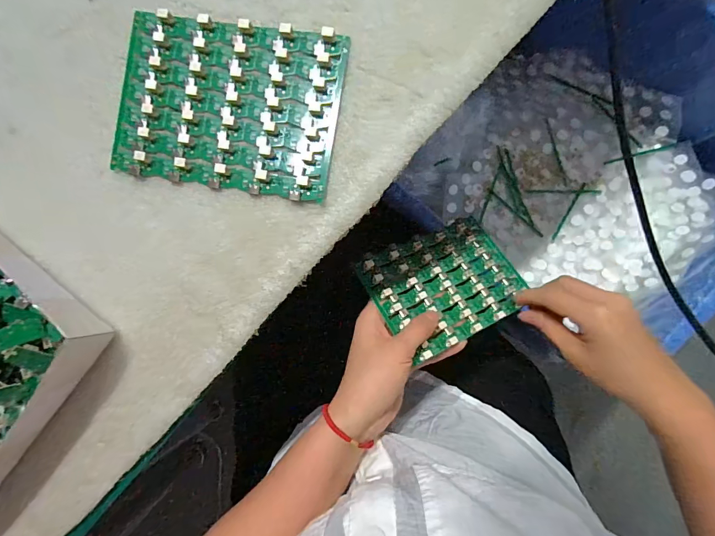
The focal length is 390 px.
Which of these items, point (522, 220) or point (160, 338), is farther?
point (522, 220)

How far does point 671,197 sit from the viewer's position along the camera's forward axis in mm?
597

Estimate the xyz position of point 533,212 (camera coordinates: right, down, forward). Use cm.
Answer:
(27.9, -8.8, 62.0)

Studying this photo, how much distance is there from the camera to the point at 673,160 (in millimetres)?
604

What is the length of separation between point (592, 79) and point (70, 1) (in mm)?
684

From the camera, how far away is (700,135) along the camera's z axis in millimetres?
566

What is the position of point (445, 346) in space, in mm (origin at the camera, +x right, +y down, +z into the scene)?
(80, 71, 351)

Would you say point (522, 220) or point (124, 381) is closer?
point (124, 381)

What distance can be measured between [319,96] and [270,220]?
9.3cm

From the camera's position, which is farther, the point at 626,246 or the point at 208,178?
the point at 626,246

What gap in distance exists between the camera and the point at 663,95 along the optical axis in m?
0.586

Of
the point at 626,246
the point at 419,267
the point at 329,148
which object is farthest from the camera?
the point at 626,246

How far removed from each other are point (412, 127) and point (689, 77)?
535 mm

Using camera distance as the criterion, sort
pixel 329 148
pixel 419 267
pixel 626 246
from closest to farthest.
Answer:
pixel 329 148 < pixel 419 267 < pixel 626 246

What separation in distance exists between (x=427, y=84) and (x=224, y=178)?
0.157 metres

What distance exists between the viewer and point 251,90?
11.20 inches

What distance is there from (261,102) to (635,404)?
37.0 centimetres

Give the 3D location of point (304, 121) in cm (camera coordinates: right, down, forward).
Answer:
(-3.7, -10.2, 27.8)

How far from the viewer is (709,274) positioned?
450 millimetres

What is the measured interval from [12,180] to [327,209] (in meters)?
0.244

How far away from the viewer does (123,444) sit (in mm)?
291

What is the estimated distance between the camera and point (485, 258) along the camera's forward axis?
1.346 feet

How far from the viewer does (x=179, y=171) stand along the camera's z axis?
11.34 inches
